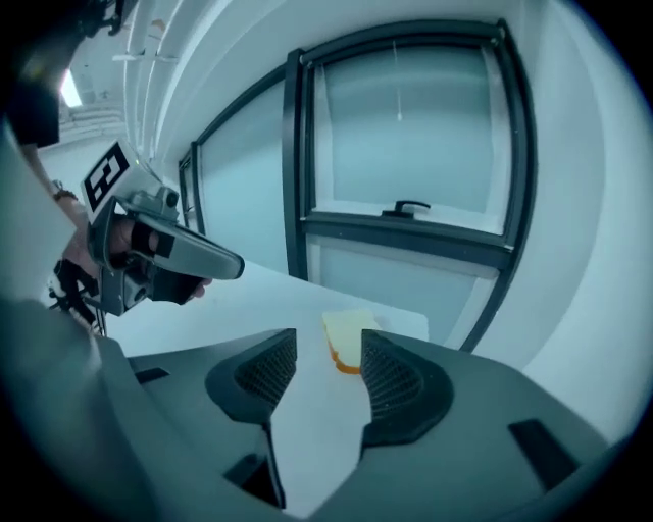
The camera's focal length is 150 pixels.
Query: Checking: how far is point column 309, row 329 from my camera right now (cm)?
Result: Close to 32.0 cm.
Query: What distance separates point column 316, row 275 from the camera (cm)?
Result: 85.6 cm or so.
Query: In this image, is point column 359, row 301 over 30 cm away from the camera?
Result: yep
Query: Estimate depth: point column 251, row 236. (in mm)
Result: 1097 mm, roughly.
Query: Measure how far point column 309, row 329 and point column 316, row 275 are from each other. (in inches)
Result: Roughly 21.3 in in a straight line.
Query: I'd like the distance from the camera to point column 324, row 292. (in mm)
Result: Around 451 mm.
